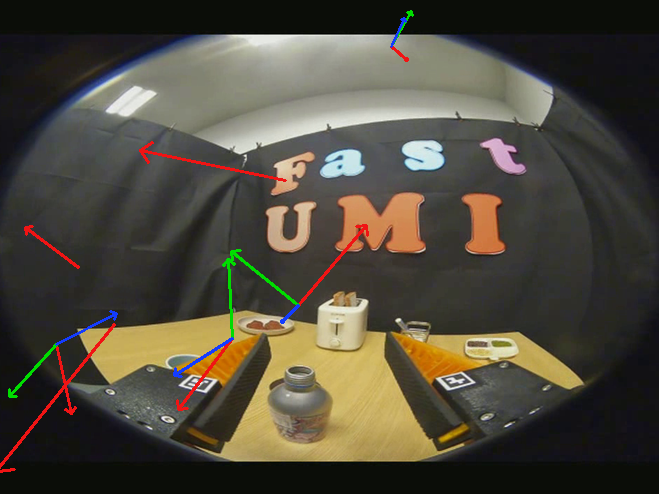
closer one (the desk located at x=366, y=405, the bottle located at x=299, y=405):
bottle
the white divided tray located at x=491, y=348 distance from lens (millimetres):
457
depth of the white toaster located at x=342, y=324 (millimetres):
567
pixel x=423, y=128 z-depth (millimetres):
819
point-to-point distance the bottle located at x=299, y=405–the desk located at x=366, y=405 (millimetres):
223
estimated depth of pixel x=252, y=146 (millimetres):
1361
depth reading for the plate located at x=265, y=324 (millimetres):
779
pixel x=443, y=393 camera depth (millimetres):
63
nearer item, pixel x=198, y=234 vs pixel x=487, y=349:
pixel x=487, y=349
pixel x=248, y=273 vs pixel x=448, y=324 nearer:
pixel x=448, y=324
